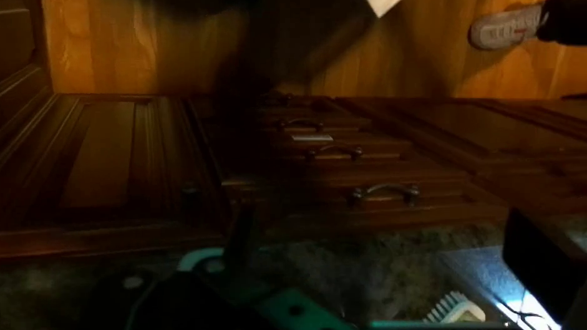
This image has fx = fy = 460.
Where along the depth axis is the point at (160, 82), counting from the camera?
=> 1.231 m
Out of the point at (85, 276) and the point at (121, 199), which is closer in?
=> The point at (85, 276)
Which is nearer to us in this shot, the point at (136, 31) or the point at (524, 42)?
=> The point at (136, 31)
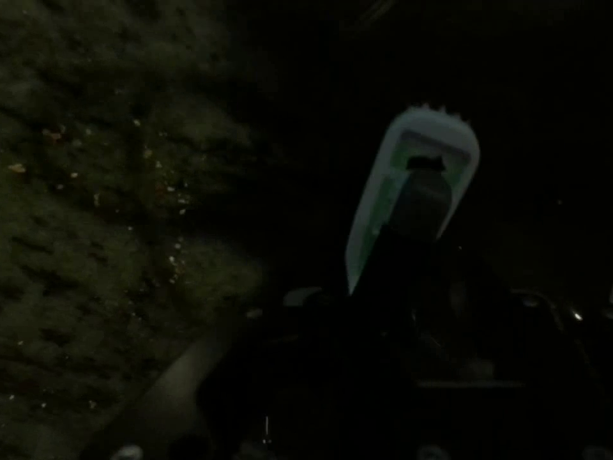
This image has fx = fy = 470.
Where along the depth axis is the point at (73, 351), counting from the camera?
=> 0.260 m
Out of the point at (73, 129) and the point at (65, 322), which is closer in?
=> The point at (73, 129)
Which is nearer to us in this shot, the point at (246, 55) or the point at (97, 234)?
=> The point at (246, 55)
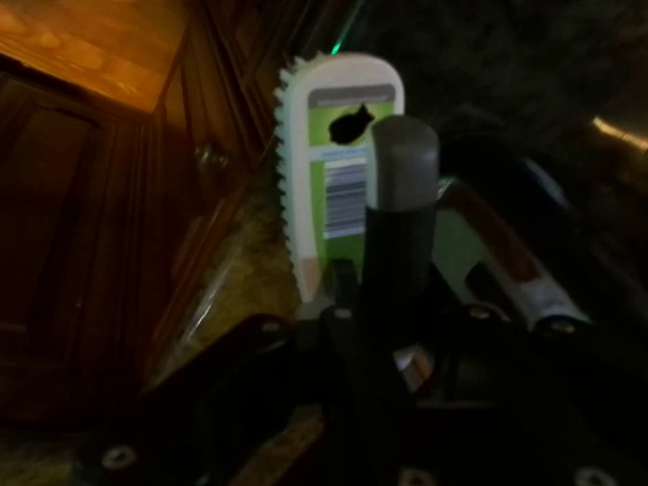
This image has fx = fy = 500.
Where along the depth axis is the point at (411, 98), counting from the camera?
=> 0.264 m
Out of the point at (310, 212) and the point at (87, 179), which is closer in?
=> The point at (310, 212)
Which is nearer to us in this shot, the point at (88, 138) or the point at (225, 314)?
=> The point at (225, 314)
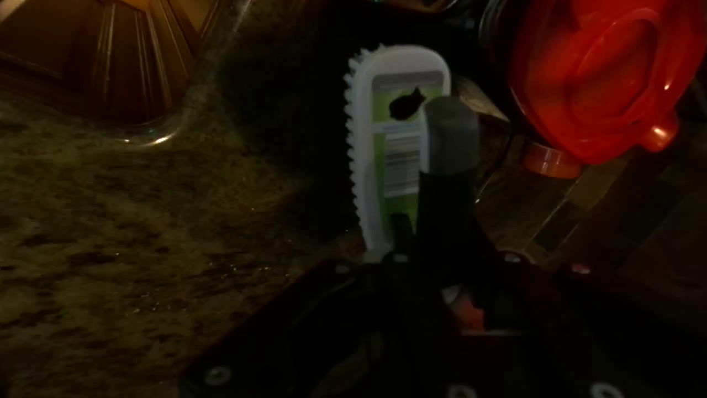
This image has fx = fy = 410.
Where along the depth axis is the point at (12, 301), counting from the camera?
=> 0.401 m
